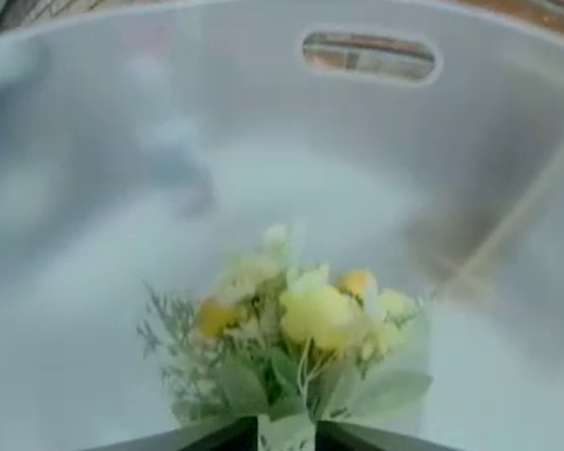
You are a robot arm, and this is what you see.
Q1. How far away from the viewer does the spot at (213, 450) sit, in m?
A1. The depth of the spot at (213, 450) is 0.064 meters.

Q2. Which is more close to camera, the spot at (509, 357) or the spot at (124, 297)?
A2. Depth-wise, of the spot at (509, 357) and the spot at (124, 297), the nearer is the spot at (509, 357).

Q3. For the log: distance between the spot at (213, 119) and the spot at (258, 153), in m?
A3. The direct distance between the spot at (213, 119) and the spot at (258, 153) works out to 0.045 meters.

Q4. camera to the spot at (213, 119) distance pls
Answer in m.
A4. The spot at (213, 119) has a depth from the camera of 0.212 meters.

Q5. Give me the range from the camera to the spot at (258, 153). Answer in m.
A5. The spot at (258, 153) sits 0.218 meters from the camera.

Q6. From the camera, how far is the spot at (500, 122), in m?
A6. The spot at (500, 122) lies at roughly 0.128 meters from the camera.

